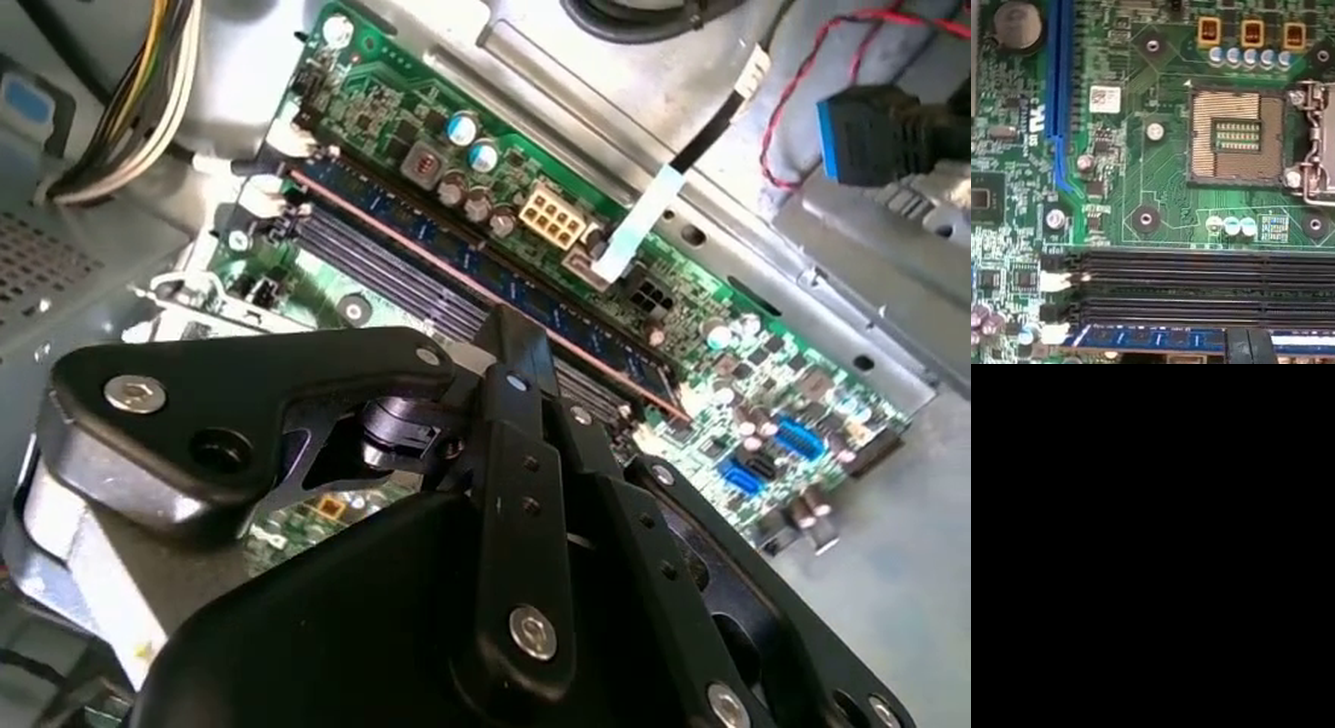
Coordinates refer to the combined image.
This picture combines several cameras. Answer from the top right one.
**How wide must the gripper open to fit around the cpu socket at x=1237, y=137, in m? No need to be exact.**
I'd say 0.04 meters.

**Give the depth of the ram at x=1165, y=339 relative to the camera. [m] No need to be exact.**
The ram at x=1165, y=339 sits about 0.20 meters away.

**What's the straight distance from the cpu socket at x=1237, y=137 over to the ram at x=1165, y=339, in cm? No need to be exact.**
roughly 9 centimeters

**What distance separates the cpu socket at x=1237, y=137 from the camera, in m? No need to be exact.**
Somewhere near 0.21 meters.

